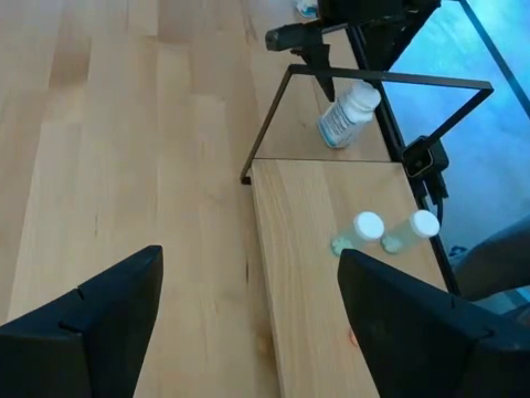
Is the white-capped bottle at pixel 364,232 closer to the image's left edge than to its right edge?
no
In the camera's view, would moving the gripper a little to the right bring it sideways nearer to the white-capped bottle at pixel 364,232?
yes
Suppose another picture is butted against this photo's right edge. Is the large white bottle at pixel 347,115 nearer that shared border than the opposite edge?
yes
